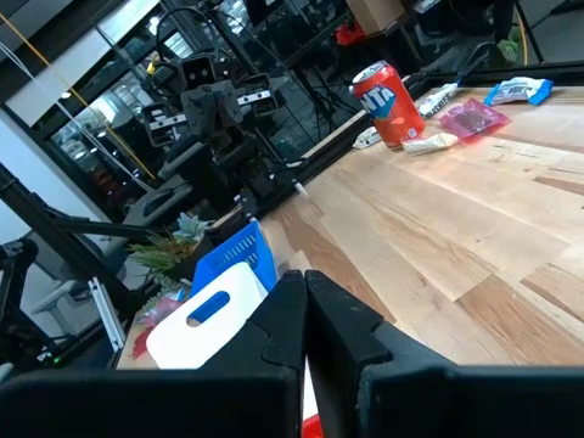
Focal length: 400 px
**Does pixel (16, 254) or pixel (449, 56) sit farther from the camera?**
Pixel (449, 56)

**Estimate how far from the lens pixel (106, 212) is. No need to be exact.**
3.6 metres

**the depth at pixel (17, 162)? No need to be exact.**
3.1 metres

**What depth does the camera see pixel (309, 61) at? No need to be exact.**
3.6 metres

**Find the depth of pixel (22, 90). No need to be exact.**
3.2 metres

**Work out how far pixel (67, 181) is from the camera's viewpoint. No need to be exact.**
3.3 metres

